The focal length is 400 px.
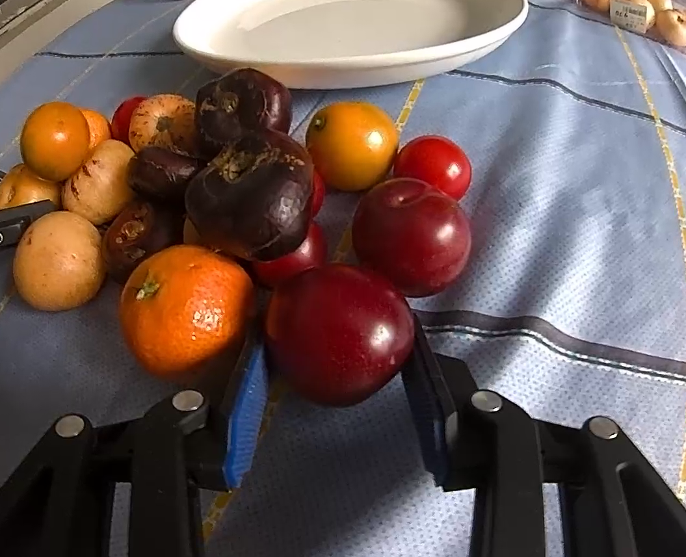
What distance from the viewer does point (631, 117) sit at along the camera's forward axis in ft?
0.599

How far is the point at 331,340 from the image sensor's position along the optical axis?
9.7cm

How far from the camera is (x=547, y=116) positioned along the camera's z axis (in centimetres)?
18.6

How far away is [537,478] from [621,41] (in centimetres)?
36.3

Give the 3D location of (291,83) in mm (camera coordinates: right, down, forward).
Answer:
(-26, -99, 186)

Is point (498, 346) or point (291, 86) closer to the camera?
point (498, 346)

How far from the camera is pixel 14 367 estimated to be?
137 millimetres

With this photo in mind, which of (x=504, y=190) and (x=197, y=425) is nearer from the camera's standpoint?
(x=197, y=425)

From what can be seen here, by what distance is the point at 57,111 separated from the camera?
0.129m

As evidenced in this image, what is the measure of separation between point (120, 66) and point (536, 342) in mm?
372

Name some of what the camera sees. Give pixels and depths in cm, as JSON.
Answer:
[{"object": "dark red plum", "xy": [338, 333], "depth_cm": 9.8}]

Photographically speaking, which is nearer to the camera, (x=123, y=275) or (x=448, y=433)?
(x=448, y=433)

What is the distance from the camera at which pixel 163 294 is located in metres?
0.107

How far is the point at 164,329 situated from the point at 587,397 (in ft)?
0.445

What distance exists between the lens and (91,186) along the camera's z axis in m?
0.150

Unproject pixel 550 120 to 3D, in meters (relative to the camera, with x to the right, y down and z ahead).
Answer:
(0.114, -0.082, 0.184)

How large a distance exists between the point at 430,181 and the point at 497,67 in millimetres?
137

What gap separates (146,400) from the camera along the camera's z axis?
129 millimetres
